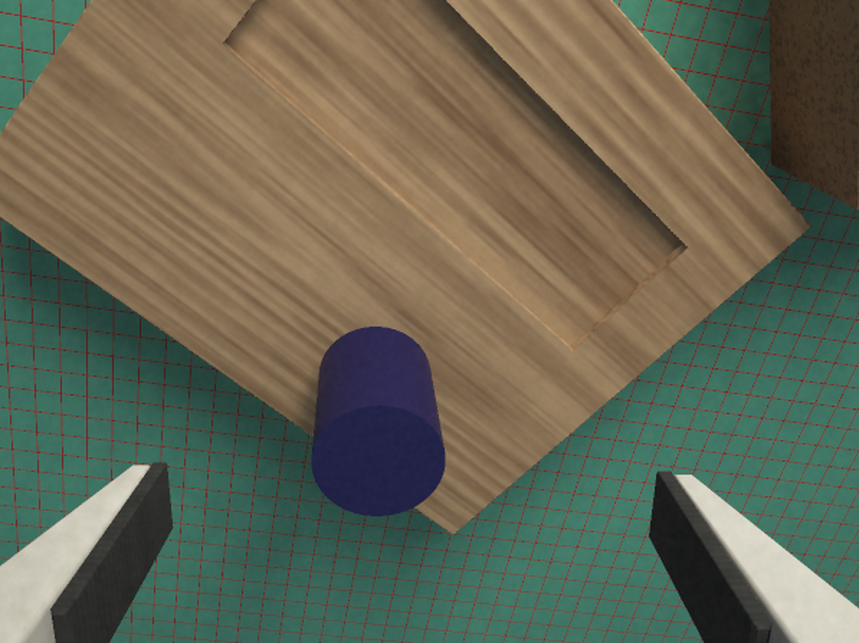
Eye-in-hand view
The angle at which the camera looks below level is 64°.
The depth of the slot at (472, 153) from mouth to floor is 0.4 cm.
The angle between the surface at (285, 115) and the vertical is 90°.
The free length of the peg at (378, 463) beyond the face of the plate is 4.5 cm.
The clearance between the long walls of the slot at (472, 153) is 4.5 cm.
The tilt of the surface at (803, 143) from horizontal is 90°.
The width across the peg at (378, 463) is 3.5 cm.
